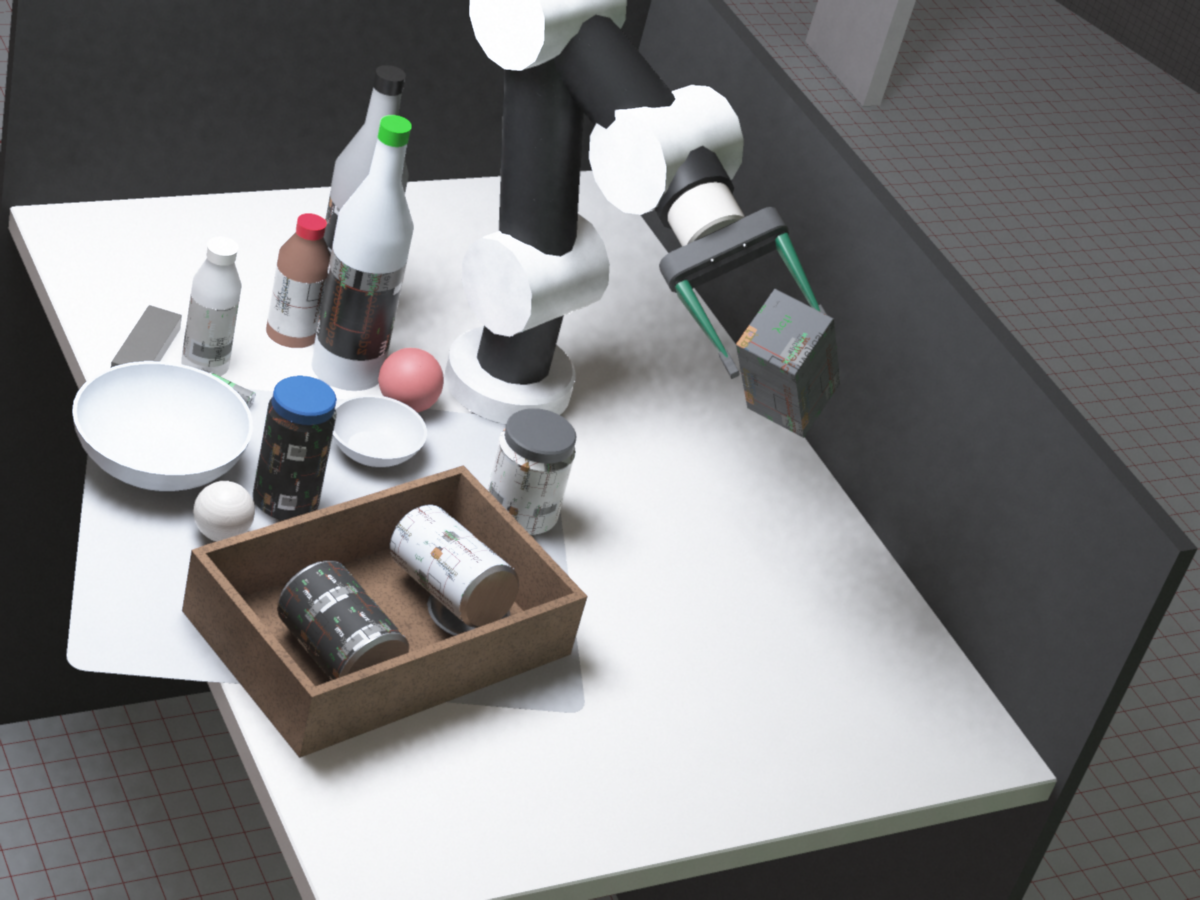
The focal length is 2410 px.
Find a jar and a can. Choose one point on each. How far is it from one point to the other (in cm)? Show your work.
Jar: at (295, 447), depth ≈ 224.0 cm
Can: at (338, 621), depth ≈ 210.9 cm
Gap across the image ≈ 16.2 cm
Depth gap = 224.0 - 210.9 = 13.1 cm
Distance = sqrt(gap across the image^2 + depth gap^2) = sqrt(16.2^2 + 13.1^2) = 20.8 cm
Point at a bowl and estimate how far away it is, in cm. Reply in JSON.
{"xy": [378, 430], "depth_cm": 243.2}
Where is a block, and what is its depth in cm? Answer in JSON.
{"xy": [149, 337], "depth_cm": 244.3}
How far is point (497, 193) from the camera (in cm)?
283.3
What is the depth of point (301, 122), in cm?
268.8
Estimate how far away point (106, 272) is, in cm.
254.5
